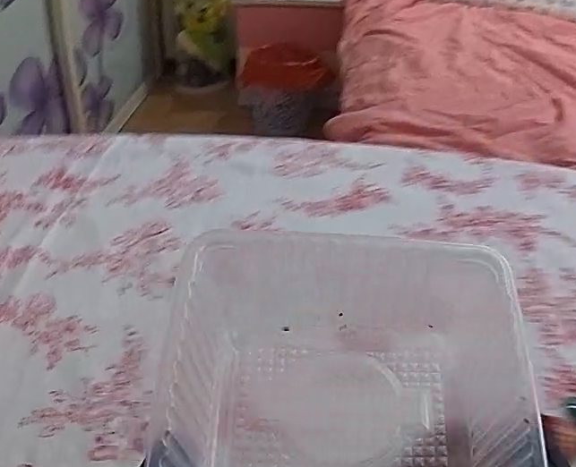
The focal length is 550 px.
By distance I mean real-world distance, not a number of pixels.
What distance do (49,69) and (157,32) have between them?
86.5 cm

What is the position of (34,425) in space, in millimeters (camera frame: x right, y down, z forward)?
(-113, 79, 213)

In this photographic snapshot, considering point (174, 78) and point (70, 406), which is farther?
point (174, 78)

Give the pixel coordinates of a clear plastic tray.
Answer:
[349, 458]

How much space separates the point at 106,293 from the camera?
27.8 centimetres

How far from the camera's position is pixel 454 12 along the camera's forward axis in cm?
168.4

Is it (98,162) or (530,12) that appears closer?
(98,162)

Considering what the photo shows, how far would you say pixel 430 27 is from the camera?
5.059 feet

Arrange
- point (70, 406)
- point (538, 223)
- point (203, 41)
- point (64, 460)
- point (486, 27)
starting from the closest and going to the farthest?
point (64, 460)
point (70, 406)
point (538, 223)
point (486, 27)
point (203, 41)

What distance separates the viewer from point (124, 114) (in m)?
2.08

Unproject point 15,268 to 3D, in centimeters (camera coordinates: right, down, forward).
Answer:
(-15.9, 1.6, 29.5)

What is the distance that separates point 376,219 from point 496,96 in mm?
963

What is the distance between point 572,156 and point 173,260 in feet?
2.85

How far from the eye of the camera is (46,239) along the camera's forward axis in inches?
12.45

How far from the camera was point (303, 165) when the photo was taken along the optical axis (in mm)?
381

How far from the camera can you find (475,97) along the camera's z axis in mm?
1127

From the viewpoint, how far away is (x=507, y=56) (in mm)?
1416

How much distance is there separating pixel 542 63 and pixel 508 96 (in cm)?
36.4
